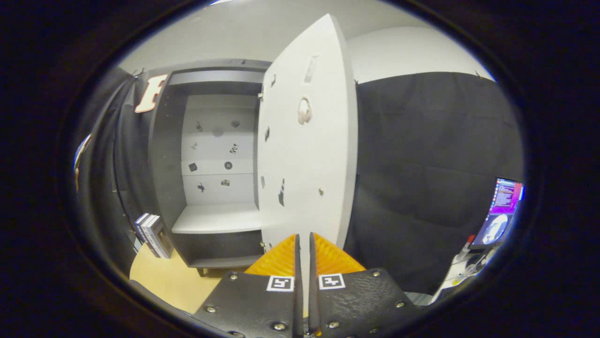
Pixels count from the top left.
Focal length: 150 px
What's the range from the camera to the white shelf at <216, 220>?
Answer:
Around 0.487 meters
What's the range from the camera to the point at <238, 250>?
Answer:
Around 0.555 meters
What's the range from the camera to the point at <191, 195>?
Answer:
Around 0.603 meters
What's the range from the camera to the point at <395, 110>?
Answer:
Around 0.748 meters
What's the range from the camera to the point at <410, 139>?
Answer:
Around 0.698 meters
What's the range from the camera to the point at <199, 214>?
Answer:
Around 0.512 meters
